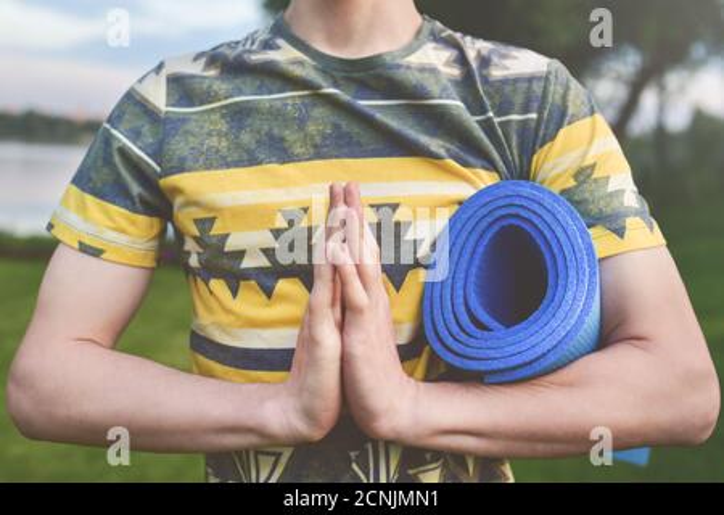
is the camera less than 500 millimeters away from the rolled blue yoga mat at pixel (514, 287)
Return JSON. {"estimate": false}
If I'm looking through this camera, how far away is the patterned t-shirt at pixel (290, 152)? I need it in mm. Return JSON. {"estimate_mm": 1128}
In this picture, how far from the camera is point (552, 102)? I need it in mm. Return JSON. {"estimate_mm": 1125}
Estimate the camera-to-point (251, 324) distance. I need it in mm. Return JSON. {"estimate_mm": 1120}
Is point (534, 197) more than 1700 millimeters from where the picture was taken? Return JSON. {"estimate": false}
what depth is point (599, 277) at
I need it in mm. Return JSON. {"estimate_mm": 1085}
